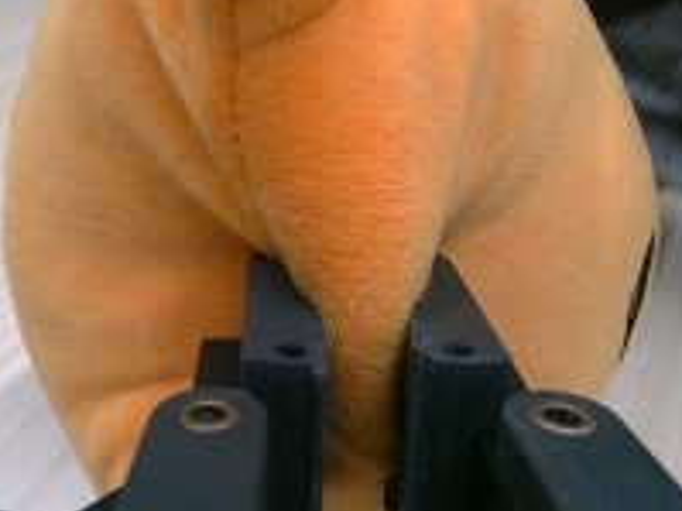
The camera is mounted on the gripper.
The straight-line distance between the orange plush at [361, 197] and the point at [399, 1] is 2 centimetres.
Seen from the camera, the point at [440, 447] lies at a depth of 8 centimetres.
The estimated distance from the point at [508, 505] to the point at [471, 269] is 4 centimetres.
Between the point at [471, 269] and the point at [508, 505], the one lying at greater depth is the point at [471, 269].
